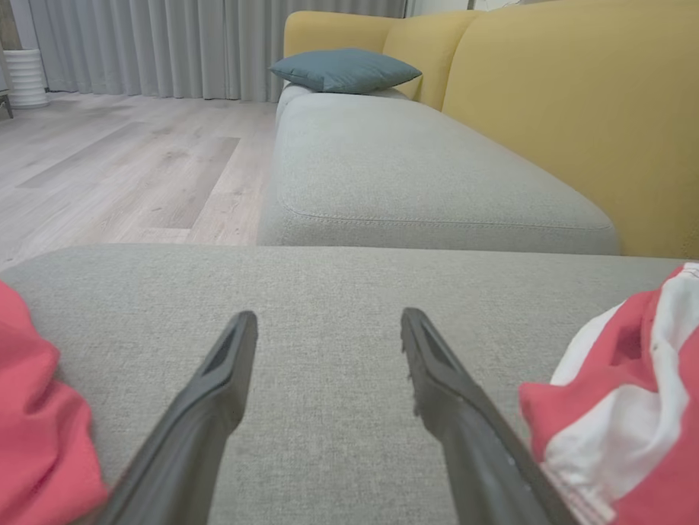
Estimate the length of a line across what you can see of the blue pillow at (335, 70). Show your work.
Actual span: about 63.2 cm
Endpoints: (271, 70), (418, 70)
Span in pixels = 418 - 271 = 147 px
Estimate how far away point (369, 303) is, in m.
0.268
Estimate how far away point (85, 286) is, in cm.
28.1
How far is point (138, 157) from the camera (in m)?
1.738
